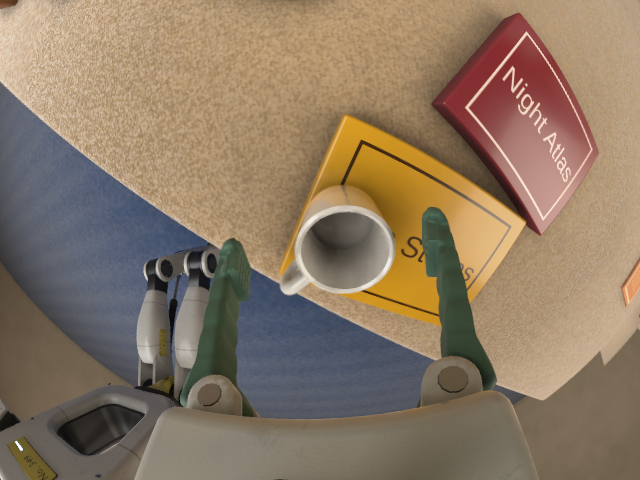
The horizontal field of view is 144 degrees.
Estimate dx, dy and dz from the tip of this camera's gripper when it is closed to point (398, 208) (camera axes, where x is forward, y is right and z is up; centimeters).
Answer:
(3.5, 5.9, 2.9)

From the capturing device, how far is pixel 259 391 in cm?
203.3

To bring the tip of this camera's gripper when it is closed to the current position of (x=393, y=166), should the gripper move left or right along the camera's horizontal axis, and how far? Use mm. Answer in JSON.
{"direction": "right", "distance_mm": 51}

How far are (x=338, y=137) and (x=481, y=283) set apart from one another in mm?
219

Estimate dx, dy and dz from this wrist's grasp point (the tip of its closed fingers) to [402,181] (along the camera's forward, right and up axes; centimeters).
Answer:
(2.4, 6.0, 5.0)

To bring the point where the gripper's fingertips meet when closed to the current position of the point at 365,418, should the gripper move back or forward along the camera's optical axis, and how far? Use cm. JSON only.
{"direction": "back", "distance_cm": 12.8}

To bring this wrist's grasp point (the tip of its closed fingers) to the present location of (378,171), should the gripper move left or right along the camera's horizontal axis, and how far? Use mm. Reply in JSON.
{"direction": "right", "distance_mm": 39}

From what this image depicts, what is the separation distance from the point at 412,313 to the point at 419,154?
0.172 meters

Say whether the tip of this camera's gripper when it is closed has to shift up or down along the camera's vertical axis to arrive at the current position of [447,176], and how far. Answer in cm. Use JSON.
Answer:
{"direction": "up", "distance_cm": 5.6}

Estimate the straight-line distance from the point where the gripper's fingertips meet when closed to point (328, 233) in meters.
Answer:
0.042

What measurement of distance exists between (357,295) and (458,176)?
0.151m

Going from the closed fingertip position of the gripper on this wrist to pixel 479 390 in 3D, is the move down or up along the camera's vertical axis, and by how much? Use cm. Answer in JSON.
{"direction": "down", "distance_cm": 4.0}

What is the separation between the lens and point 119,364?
217.4 cm

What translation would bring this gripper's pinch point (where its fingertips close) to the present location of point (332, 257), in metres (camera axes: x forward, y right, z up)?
(0.035, 0.002, -0.013)

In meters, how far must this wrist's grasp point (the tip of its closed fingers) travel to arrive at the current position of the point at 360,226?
0.047

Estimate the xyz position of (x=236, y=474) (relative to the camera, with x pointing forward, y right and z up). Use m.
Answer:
(0.037, -0.018, -0.051)

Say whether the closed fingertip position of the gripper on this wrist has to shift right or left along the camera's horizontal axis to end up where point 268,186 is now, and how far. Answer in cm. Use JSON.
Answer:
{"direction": "left", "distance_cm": 5.9}

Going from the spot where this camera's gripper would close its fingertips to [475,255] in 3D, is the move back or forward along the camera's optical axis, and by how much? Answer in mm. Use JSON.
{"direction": "forward", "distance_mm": 53}

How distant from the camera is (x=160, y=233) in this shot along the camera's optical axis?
1.320m

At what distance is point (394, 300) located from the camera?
25.7 cm
